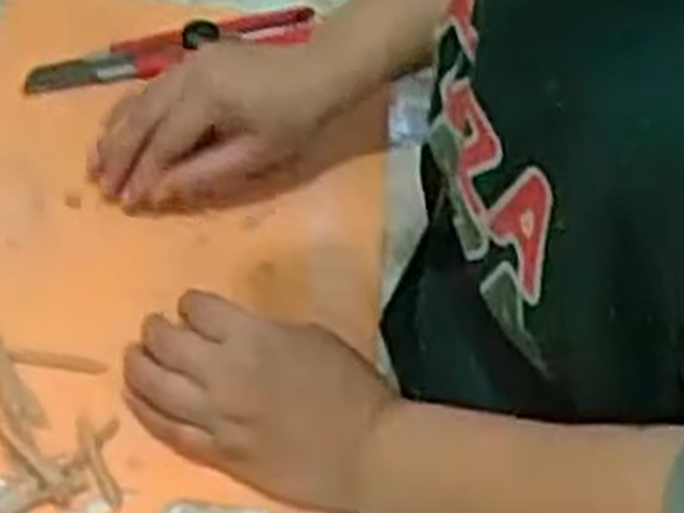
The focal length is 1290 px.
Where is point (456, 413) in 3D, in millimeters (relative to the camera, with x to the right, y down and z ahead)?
(45, 62, 521)

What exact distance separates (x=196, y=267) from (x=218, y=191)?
46mm

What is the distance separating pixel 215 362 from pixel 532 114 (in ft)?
0.62

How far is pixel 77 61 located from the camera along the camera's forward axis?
76.4cm

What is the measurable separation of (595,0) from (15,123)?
0.42 m

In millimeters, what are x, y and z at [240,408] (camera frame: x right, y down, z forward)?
(-43, 64, 547)

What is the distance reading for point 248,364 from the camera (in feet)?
1.79

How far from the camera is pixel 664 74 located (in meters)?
0.38

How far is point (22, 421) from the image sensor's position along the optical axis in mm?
581

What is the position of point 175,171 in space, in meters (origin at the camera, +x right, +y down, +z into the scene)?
(-0.088, -0.045, 0.676)

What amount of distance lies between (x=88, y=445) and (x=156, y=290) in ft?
0.39

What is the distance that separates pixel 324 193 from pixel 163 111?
101 mm

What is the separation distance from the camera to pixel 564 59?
1.365 ft

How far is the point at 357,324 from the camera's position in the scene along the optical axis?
2.162ft

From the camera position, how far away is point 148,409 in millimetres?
585

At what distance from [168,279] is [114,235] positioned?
38mm

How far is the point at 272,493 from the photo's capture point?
0.57 m

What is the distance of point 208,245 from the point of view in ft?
2.21
